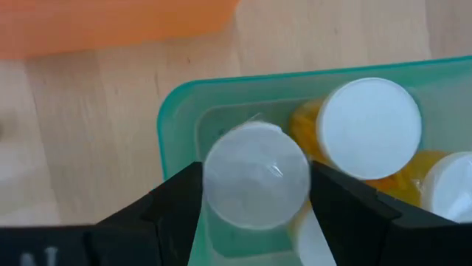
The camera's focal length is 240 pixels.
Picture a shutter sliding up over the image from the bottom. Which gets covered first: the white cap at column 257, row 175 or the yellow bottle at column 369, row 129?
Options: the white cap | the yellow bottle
the white cap
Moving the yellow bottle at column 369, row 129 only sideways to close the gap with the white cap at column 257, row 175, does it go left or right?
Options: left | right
left
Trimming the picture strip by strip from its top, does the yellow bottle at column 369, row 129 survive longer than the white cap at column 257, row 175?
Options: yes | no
no
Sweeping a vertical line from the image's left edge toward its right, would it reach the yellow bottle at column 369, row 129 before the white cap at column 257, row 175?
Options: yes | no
no
